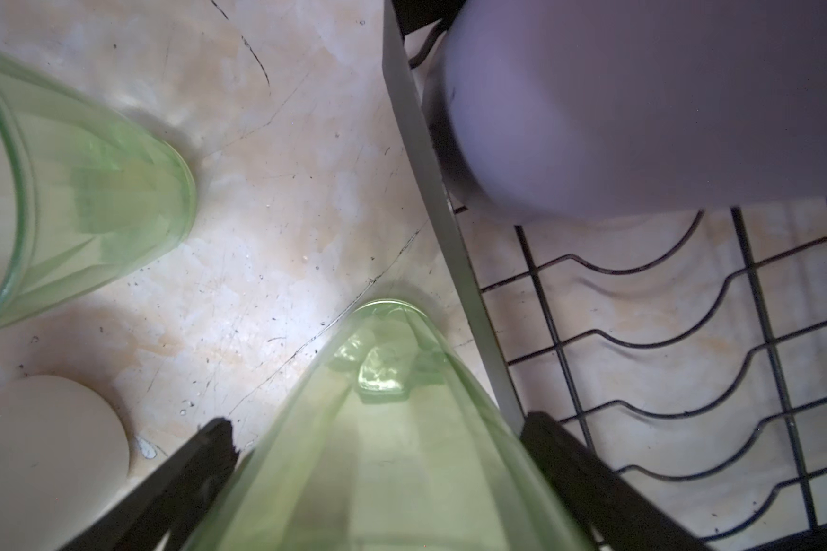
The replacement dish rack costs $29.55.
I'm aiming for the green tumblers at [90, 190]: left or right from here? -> left
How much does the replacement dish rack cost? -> $29.55
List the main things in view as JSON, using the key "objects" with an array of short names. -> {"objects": ["green tumbler", "green tumbler", "purple rounded object", "black wire rack", "white round object", "black gripper fingers", "marbled countertop"]}
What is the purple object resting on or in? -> The purple object is in the black wire rack.
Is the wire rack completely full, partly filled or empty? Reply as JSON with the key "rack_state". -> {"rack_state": "partly filled"}
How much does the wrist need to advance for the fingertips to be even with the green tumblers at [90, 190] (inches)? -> 1.2
